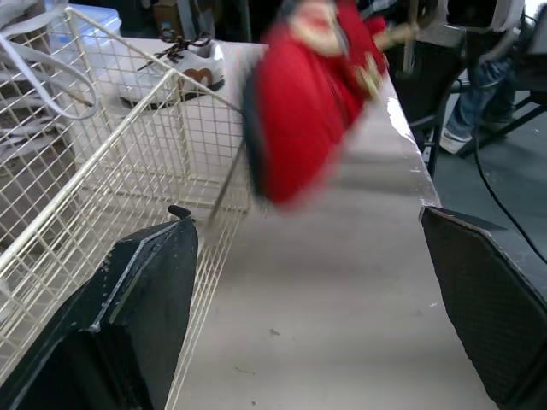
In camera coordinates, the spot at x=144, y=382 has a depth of 63 mm.
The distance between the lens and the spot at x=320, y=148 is 146 mm.
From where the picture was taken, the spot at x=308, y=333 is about 263 mm away.
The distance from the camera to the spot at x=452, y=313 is 84 mm.
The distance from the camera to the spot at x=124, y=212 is 348 mm.
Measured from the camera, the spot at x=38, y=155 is 224 mm away.
